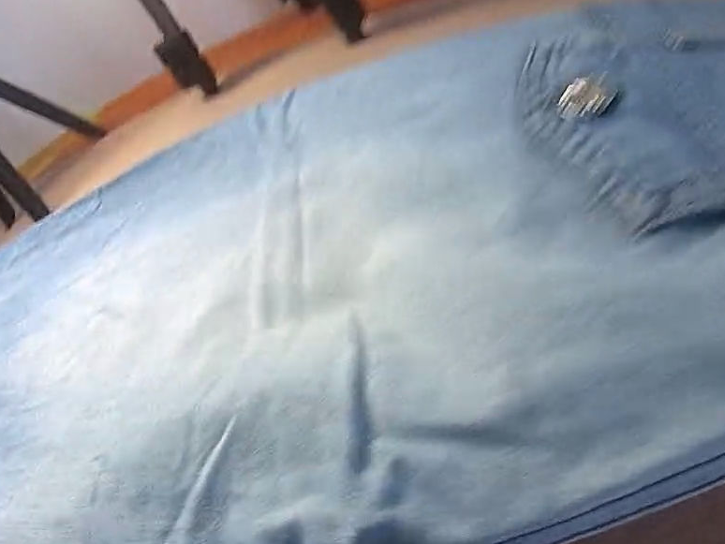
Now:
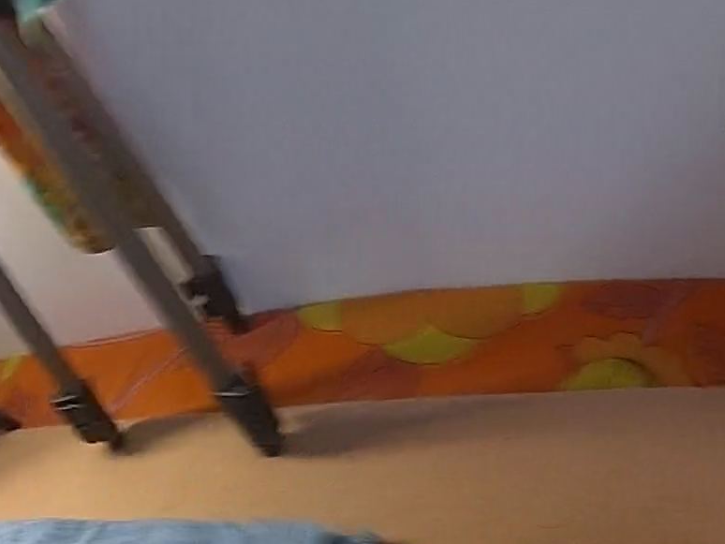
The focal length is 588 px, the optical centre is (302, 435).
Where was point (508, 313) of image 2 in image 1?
out of view
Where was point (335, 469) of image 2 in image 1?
[410, 32]
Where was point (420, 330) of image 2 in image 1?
out of view
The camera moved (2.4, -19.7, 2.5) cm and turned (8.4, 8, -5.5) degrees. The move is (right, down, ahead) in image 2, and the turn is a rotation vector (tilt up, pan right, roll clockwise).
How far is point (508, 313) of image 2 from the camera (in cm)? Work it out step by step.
Same point in image 1: out of view, so can't triangulate
Depth ≈ 30.9 cm
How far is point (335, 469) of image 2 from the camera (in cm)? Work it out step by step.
Same point in image 1: (410, 32)
Lens distortion: too large to triangulate
Depth ≈ 28.4 cm
